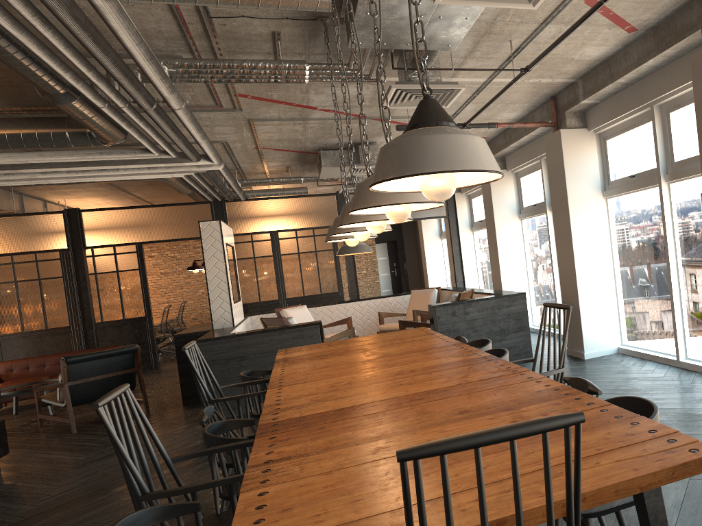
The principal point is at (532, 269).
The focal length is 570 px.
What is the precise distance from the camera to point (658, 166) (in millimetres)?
5634

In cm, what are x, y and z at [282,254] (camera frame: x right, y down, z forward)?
(-471, -27, 1076)

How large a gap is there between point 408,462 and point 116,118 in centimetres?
439

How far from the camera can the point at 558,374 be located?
298 cm

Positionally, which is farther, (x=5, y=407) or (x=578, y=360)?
(x=5, y=407)

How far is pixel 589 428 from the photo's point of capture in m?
1.73

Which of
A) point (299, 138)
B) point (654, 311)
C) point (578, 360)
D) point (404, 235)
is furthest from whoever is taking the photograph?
point (404, 235)

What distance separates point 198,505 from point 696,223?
457 centimetres

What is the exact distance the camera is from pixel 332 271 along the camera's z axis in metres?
11.1

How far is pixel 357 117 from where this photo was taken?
664 centimetres

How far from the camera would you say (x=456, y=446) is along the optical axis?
1012 mm

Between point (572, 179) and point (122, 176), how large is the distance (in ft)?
16.9

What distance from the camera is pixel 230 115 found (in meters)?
5.99

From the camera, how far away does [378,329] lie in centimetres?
874

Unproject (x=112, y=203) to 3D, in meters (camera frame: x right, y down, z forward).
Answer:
(-7.97, -1.24, 10.84)

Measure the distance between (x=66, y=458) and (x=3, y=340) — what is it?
6.19 metres

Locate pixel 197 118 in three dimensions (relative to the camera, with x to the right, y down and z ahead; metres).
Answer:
(-3.50, -1.57, 5.95)

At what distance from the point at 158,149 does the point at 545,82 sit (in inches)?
156

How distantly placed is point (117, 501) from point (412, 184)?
363 centimetres

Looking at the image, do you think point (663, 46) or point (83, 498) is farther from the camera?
point (663, 46)

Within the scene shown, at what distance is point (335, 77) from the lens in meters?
4.57

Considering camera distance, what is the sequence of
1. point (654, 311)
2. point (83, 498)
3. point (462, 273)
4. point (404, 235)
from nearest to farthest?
point (83, 498) → point (654, 311) → point (462, 273) → point (404, 235)
